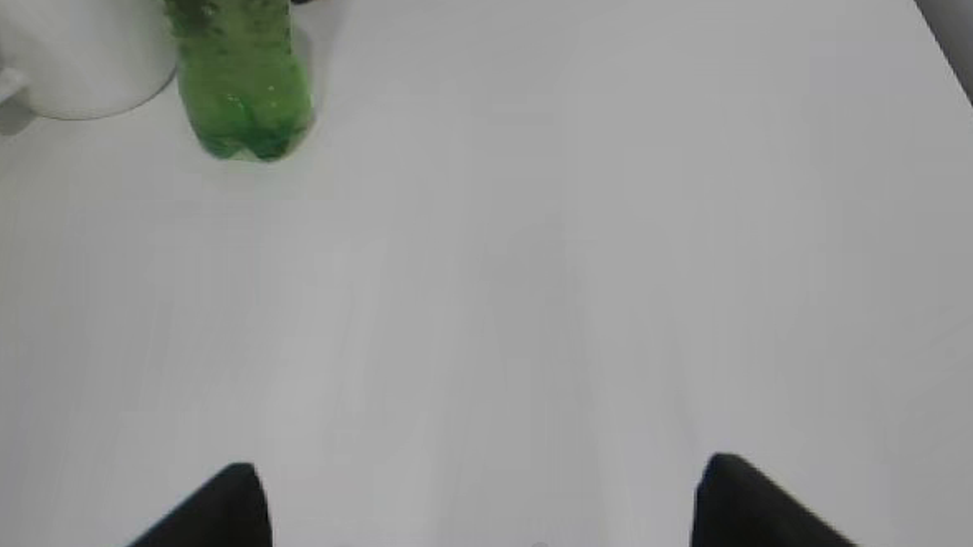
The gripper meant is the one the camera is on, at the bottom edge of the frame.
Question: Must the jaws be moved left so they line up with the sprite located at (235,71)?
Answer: yes

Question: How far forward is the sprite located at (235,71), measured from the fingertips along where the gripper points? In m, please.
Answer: 0.235 m ahead.

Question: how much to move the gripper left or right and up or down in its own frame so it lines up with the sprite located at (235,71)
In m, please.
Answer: It's 0.093 m to the left and 0.042 m up.

